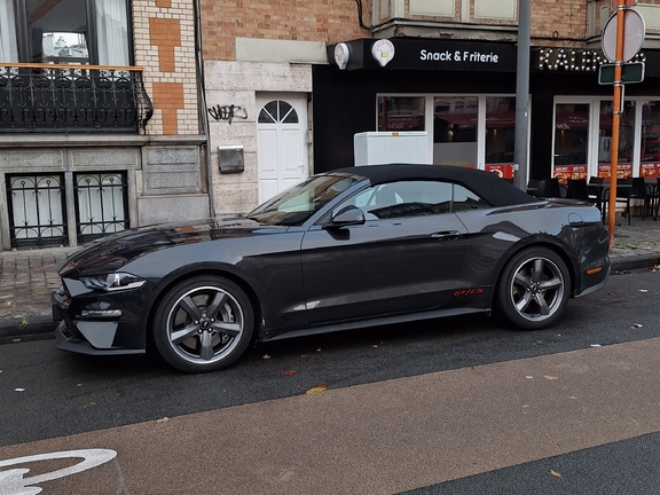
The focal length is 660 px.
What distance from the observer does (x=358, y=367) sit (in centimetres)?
507

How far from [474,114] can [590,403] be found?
10.2 m

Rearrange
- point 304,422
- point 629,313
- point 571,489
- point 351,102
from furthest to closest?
point 351,102 → point 629,313 → point 304,422 → point 571,489

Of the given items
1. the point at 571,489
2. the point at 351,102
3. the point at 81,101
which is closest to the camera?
the point at 571,489

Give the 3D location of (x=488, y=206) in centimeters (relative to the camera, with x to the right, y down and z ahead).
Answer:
(142, -36, 595)

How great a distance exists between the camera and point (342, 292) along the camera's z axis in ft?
17.3

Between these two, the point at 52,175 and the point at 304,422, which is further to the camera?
the point at 52,175

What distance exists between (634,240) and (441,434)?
8.26m

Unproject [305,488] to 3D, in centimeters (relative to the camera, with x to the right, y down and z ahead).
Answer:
(-12, 117, 322)

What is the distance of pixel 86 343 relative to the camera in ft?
15.7

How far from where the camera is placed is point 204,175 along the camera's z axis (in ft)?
37.7

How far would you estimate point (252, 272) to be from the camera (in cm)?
496

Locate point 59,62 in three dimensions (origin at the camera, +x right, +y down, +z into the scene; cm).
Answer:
(-434, -296, 1054)

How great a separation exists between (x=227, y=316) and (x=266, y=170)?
24.4 feet

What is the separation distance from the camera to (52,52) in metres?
10.5

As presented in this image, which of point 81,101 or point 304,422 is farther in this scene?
point 81,101

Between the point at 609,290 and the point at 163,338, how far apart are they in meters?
5.35

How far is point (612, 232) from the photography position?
986 cm

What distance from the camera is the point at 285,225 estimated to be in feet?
17.5

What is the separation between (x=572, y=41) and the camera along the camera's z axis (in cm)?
1386

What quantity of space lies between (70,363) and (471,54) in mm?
9264

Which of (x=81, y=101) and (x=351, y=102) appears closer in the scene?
(x=81, y=101)

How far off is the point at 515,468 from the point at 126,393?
8.64 feet
